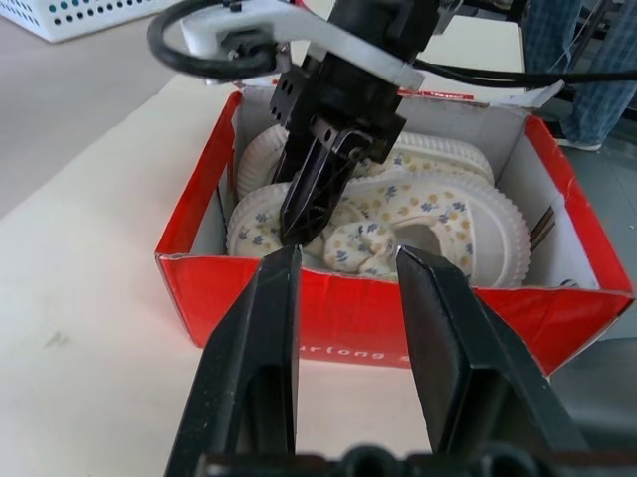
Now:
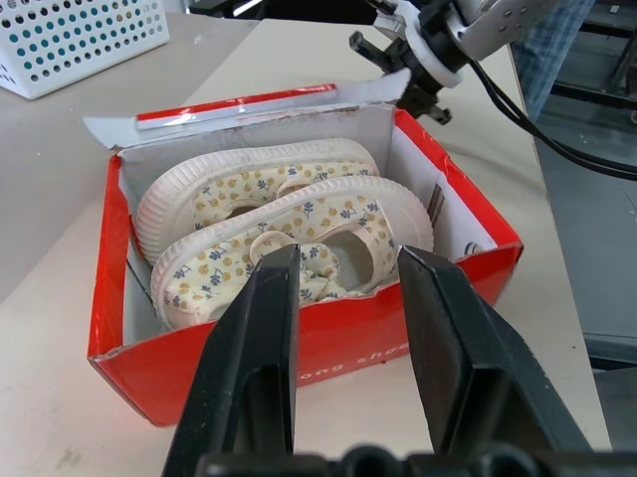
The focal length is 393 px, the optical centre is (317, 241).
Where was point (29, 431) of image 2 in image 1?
[25, 313]
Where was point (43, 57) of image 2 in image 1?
[67, 2]
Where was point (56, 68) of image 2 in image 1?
[78, 14]
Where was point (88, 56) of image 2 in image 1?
[110, 7]
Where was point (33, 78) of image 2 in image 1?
[56, 21]
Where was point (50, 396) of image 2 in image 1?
[46, 287]
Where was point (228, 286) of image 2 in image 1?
hidden
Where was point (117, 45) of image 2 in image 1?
[140, 0]
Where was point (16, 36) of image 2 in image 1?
out of view
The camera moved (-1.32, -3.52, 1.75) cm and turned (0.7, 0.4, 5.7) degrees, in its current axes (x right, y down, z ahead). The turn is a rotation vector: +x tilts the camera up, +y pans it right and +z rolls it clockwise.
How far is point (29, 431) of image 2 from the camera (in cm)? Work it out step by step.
Match in image 1: (25, 313)
Lens distortion: small
Corrected for the turn = (25, 313) rotated by (-0.7, -0.4, -5.7) degrees = (29, 347)
Disparity in y = 347 - 431 = -84 px
Pixels from centre = 347 - 241 = 106 px
Depth = (focal length * move down - pixels from centre * move ahead) / disparity = (393 * (-3.52) - 106 * 1.75) / (-84) = (-1383.36 - 185.5) / (-84) = -1568.86 / (-84) = 18.7 cm
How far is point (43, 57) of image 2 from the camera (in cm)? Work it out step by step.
Match in image 1: (67, 2)
Lens distortion: too large to triangulate
Estimated depth ~ 41.9 cm
